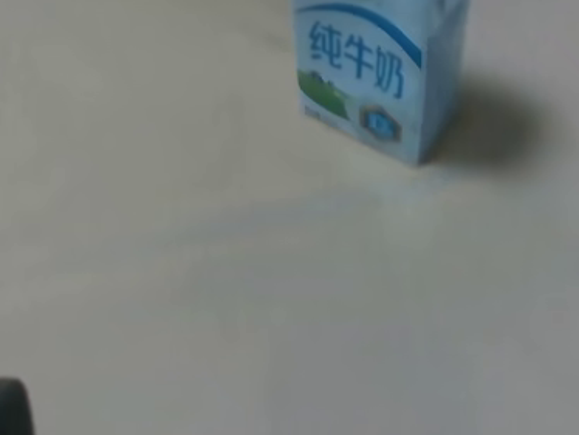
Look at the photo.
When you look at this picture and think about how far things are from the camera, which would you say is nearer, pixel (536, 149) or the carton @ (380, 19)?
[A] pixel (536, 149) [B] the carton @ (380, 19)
B

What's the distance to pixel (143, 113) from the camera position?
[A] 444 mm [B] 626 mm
A

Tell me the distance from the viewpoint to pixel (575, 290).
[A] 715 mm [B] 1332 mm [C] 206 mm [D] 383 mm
D

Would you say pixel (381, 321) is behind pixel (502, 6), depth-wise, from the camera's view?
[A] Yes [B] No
B

